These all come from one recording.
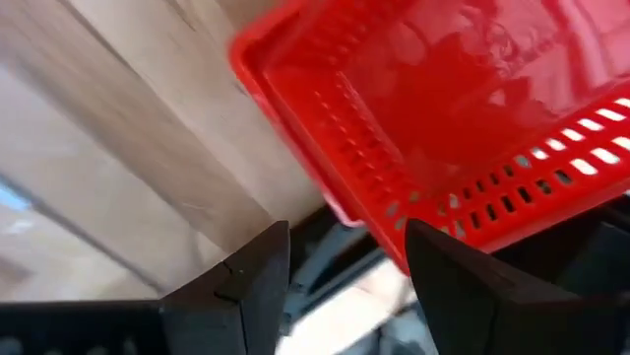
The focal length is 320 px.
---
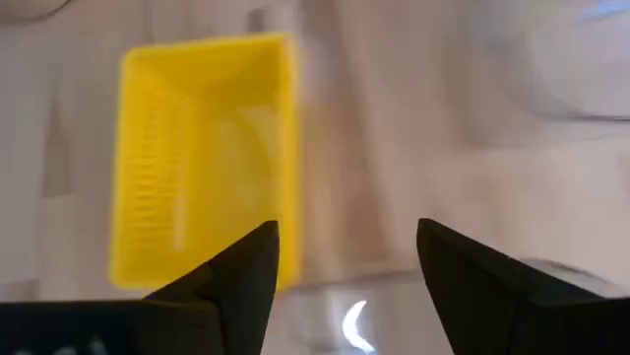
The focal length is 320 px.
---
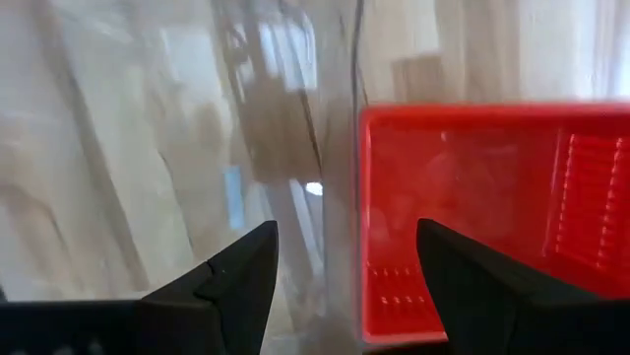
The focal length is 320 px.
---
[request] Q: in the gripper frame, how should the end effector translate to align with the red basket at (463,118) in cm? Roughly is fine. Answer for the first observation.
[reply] right: 7 centimeters and up: 2 centimeters
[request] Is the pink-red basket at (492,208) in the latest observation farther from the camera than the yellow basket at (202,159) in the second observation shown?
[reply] no
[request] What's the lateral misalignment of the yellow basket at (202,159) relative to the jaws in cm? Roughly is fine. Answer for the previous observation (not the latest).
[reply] left: 11 centimeters
